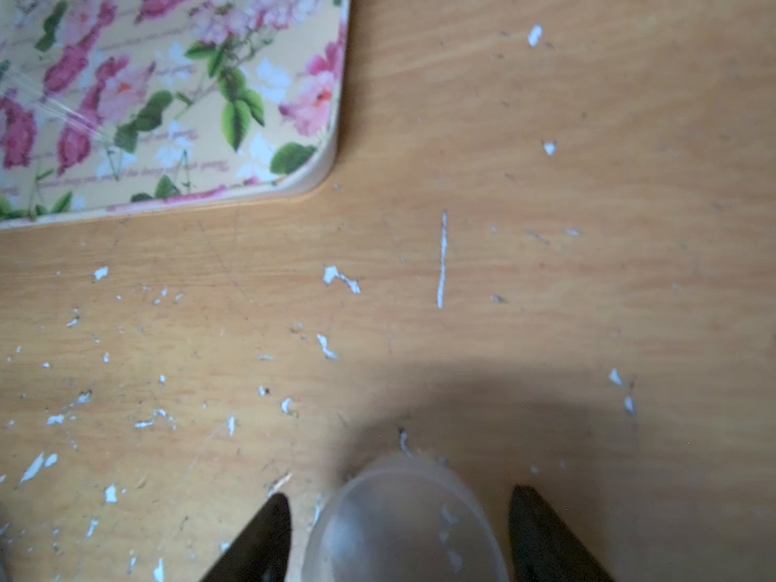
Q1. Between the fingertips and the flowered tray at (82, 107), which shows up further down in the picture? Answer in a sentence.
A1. In the picture, the fingertips appear further down.

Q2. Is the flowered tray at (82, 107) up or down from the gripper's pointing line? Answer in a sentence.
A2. In gripper coordinates, the vertical direction toward the flowered tray at (82, 107) is up.

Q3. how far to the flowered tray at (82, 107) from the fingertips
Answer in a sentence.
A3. Distance from the claw tips to the flowered tray at (82, 107) is estimated at 24.3cm.

